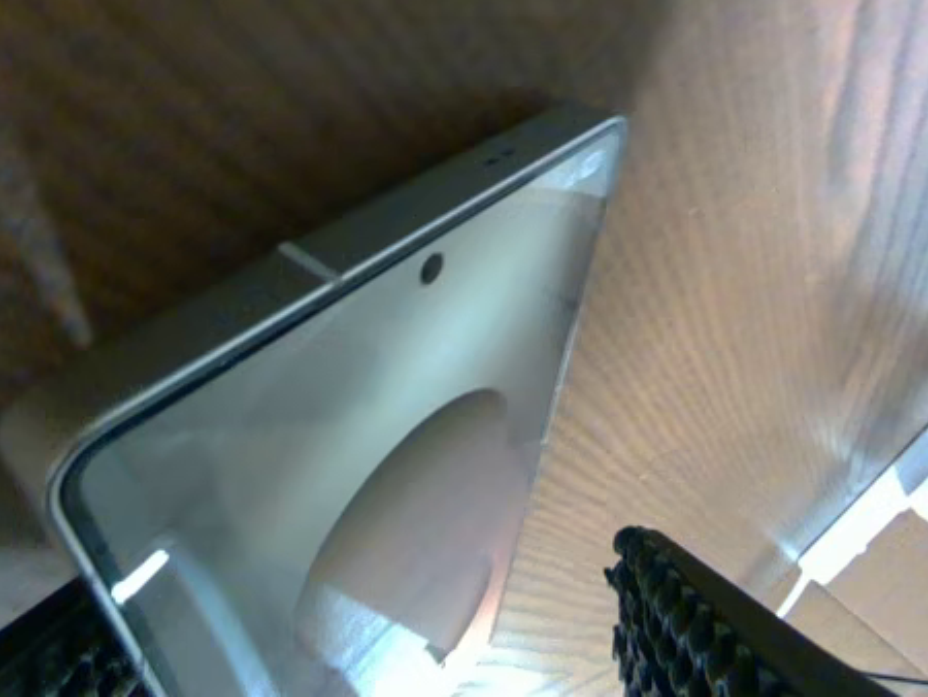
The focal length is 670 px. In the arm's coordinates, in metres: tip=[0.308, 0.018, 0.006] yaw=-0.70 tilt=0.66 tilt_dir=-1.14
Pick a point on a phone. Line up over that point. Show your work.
Phone: pixel (273, 458)
Going straight down, the gripper lands at: (334, 466)
Error right in the picture ≈ -0.014 m
Error up in the picture ≈ 0.029 m
Picture right, in the arm's axes = (cos(yaw), sin(yaw)) = (cos(-0.70), sin(-0.70)) = (0.765, -0.644)
Picture up, in the arm's axes = (-sin(yaw), cos(yaw)) = (0.644, 0.765)
Move = error right × picture right + error up × picture up = -0.014 × (0.765, -0.644) + 0.029 × (0.644, 0.765) = (0.008, 0.031) m
Goal = tip + move = (0.308, 0.018) + (0.008, 0.031) = (0.316, 0.049) m
Distance to move = √(0.008² + 0.031²) = 0.032 m
Lined up before the move (within 0.02 m)? 0.032 ≥ 0.02, so no
